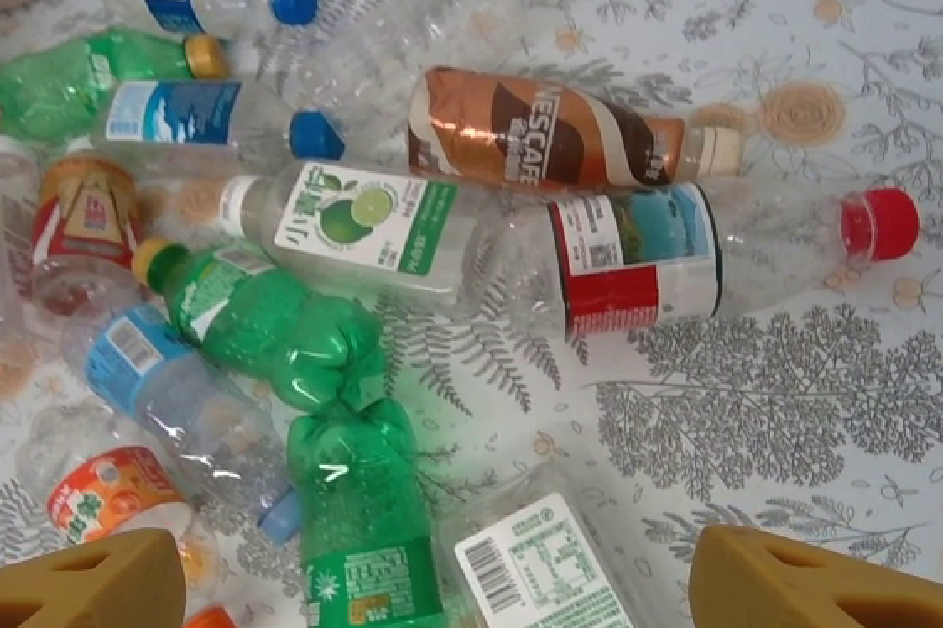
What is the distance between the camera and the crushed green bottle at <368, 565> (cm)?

About 27.3 centimetres from the camera.

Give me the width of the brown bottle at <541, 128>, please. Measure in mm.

I'd put it at 48 millimetres.

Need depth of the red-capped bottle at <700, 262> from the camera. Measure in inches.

Somewhere near 10.7 inches.

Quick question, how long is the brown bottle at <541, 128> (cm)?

It's about 16.3 centimetres long.

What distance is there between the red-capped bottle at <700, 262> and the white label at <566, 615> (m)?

Looks like 0.153 metres.

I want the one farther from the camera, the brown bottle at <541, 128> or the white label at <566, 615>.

The brown bottle, it's more distant.

